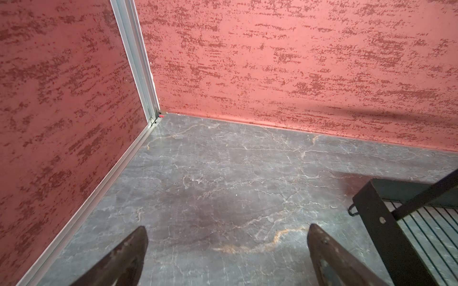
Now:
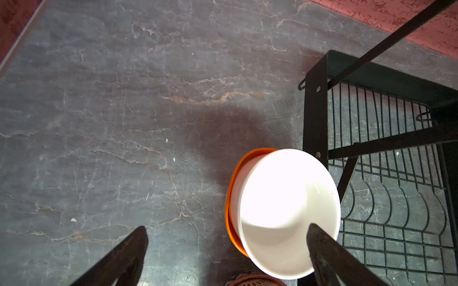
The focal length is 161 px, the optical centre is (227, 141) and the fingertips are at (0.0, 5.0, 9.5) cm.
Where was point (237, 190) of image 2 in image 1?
out of view
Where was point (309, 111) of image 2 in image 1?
[385, 247]
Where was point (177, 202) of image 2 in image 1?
out of view
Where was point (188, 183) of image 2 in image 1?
out of view
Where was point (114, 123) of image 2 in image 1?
out of view
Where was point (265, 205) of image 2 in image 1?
out of view
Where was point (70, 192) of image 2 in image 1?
out of view
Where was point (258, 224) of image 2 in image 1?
out of view
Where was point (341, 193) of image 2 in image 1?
out of view
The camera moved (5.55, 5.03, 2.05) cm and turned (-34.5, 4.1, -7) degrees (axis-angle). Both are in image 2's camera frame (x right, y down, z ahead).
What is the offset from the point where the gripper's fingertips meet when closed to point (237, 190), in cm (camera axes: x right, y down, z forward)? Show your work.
Same point in image 1: out of view, so can't triangulate
Depth by eye ~ 15.1 cm
Right of the camera ~ 1.0 cm
Down from the camera ~ 4.3 cm
From the fingertips = (right, down, depth) - fingertips = (1.0, 4.3, 15.1) - (0.0, 5.0, 9.5) = (1.0, -0.7, 5.6) cm
If I closed now, would that point be between the fingertips? no
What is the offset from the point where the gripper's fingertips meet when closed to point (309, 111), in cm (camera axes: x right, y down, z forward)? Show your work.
Same point in image 1: (385, 247)
Lens distortion: small, but non-square pixels can throw off triangulation
Depth by eye ~ 25.1 cm
Right of the camera ~ 12.9 cm
Down from the camera ~ -4.4 cm
From the fingertips = (right, down, depth) - fingertips = (12.9, -4.4, 25.1) - (0.0, 5.0, 9.5) = (12.9, -9.4, 15.6) cm
If I closed now, would that point be between the fingertips? no
